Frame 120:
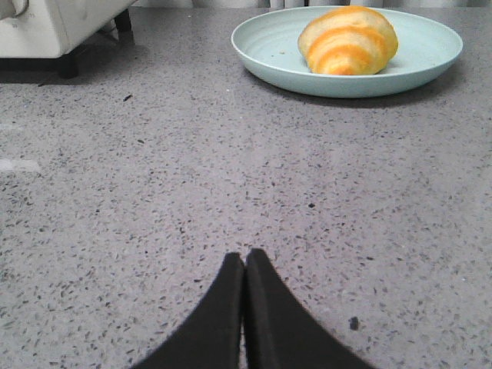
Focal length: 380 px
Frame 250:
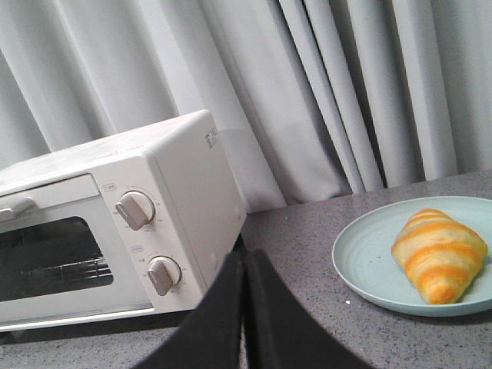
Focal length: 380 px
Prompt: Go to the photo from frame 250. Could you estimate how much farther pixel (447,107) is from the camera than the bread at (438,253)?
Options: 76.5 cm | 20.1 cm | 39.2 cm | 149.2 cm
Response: 20.1 cm

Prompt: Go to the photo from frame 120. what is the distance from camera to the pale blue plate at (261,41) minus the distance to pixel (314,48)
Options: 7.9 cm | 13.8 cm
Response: 7.9 cm

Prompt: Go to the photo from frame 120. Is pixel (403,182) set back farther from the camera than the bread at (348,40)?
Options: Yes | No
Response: No

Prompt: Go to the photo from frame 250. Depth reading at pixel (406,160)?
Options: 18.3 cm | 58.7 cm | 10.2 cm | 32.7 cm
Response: 58.7 cm

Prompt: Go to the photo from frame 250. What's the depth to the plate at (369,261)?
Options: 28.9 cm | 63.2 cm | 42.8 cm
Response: 42.8 cm

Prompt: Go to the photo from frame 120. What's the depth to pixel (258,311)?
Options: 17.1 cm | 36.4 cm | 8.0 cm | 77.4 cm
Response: 8.0 cm

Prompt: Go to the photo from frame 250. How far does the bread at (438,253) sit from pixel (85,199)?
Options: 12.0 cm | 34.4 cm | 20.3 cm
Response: 34.4 cm

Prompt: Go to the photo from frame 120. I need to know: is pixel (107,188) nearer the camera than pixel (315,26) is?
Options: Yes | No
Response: Yes

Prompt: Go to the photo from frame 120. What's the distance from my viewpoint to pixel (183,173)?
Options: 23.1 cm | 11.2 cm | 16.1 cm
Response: 23.1 cm

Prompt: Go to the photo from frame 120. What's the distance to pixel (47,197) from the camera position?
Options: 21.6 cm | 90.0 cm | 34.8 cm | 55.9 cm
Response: 21.6 cm

